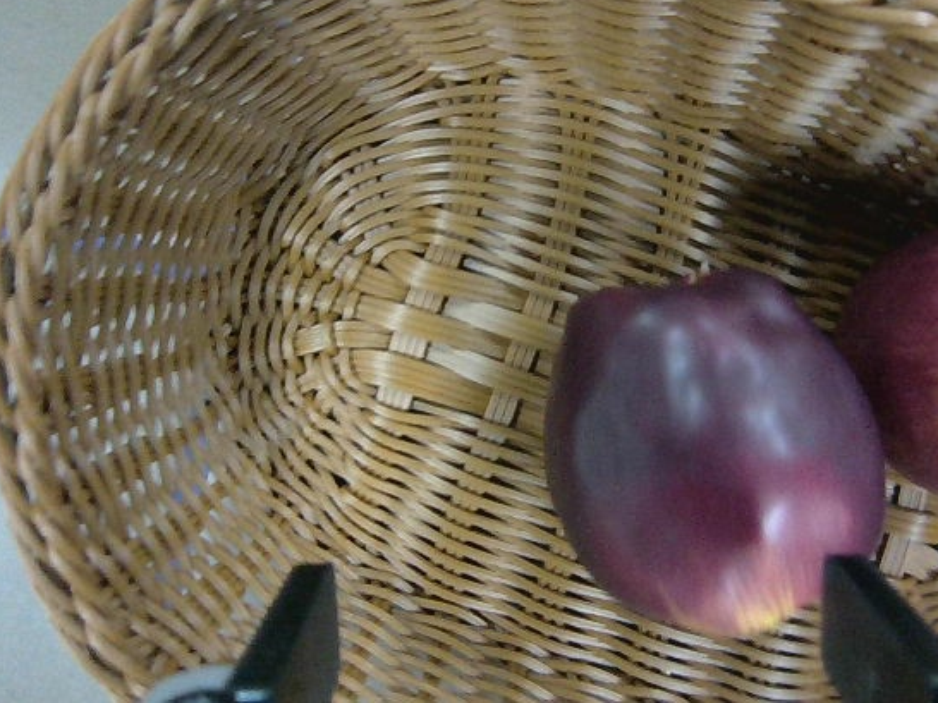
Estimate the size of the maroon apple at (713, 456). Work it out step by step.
Real size ≈ 8.0 cm
Edge pixels: (687, 284), (741, 634)
Size in pixels = sqrt((741 - 687)^2 + (634 - 284)^2) = 354 px
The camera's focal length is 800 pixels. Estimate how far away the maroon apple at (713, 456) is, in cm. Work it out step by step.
Depth = focal length * real size / size in pixels = 800 * 8.0 / 354 = 18.1 cm
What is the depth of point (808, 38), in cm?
19.3
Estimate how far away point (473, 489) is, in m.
0.242
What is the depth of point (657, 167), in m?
0.236
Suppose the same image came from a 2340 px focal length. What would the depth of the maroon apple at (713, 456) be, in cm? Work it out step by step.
Depth = focal length * real size / size in pixels = 2340 * 8.0 / 354 = 52.9 cm
